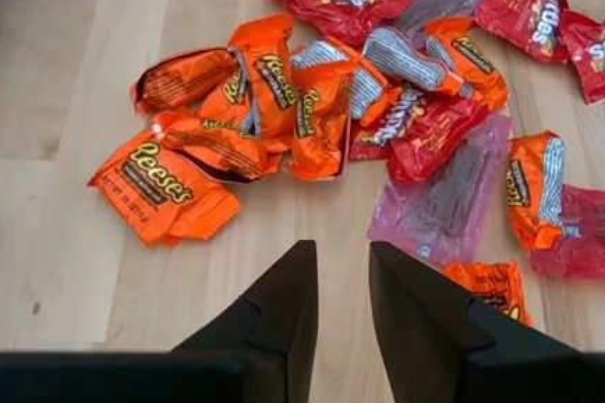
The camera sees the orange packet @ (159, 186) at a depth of 244 mm.
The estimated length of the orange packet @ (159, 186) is 71 mm.
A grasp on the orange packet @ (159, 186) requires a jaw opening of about 47 mm.
